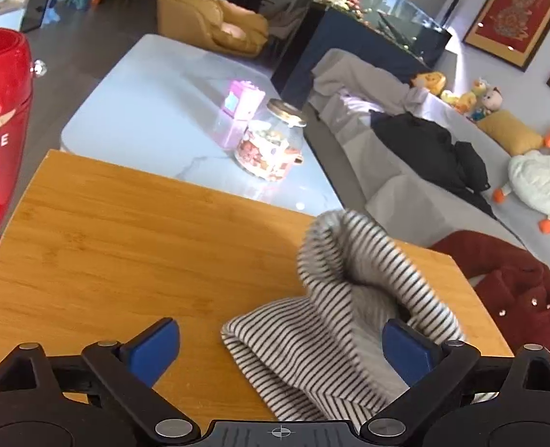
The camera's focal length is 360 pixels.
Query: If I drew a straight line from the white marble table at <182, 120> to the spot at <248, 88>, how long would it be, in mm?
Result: 203 mm.
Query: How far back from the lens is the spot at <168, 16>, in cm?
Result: 189.0 cm.
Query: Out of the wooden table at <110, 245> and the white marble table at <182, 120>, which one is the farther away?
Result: The white marble table.
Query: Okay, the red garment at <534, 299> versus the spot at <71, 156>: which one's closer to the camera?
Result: The spot at <71, 156>.
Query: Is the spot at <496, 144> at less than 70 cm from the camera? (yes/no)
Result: No.
